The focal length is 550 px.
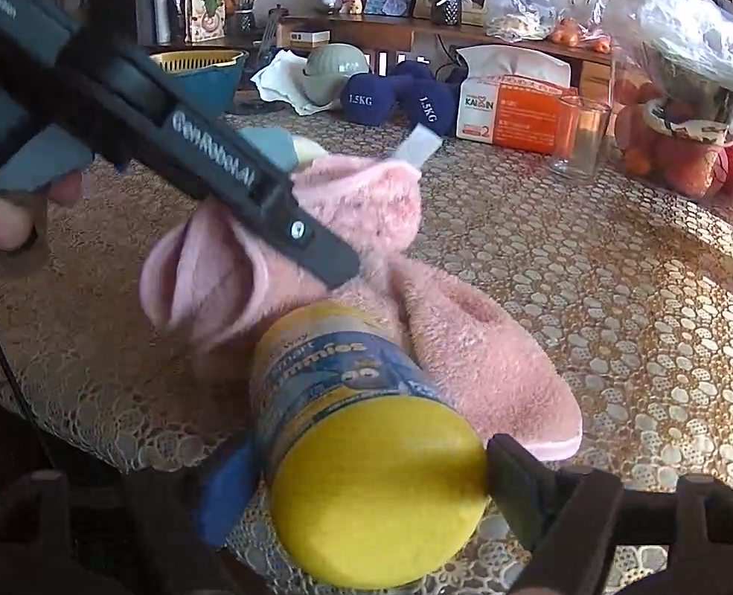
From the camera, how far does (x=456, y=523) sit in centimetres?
11.5

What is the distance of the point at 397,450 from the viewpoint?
0.367 ft

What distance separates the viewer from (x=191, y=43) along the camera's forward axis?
2242 millimetres

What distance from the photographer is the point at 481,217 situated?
1.384ft

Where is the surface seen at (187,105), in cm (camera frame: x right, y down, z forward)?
(-4.9, -5.3, 14.1)

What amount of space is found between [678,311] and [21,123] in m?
0.36

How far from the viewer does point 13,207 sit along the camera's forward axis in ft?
0.53

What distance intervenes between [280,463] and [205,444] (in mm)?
127

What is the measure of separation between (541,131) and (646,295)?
276mm

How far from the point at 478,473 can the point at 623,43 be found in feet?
1.73

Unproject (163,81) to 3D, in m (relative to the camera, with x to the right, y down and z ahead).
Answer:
(-0.055, -0.058, 0.134)

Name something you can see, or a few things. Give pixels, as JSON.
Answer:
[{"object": "towel", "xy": [463, 328]}]

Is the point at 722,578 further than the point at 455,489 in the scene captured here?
No

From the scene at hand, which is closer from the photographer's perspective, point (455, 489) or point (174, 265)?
point (455, 489)

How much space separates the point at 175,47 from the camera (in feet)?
7.50

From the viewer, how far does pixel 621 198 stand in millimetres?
476

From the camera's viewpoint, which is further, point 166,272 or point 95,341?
point 95,341

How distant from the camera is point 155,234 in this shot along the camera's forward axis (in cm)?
38.5
